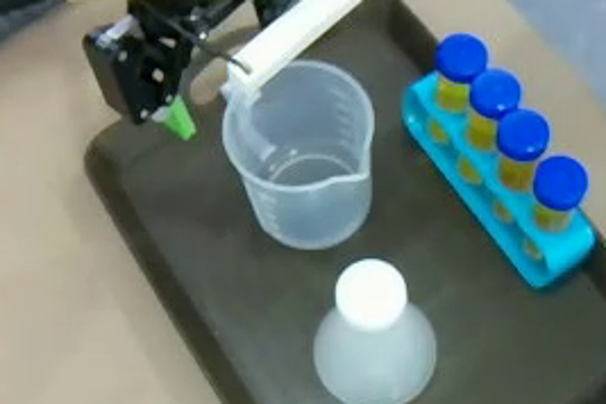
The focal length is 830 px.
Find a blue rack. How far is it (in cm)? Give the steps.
Location: (557, 255)
Edge pixels: (418, 82), (571, 268)
Size in the image = √((571 − 418)² + (268 − 82)²) = 241 px
True size ≈ 17.2 cm
Distance = focal length × true size ÷ size in the image = 830 × 17.2 ÷ 241 = 59.2 cm
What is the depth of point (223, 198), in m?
0.612
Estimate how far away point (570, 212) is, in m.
0.547
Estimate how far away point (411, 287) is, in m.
0.589
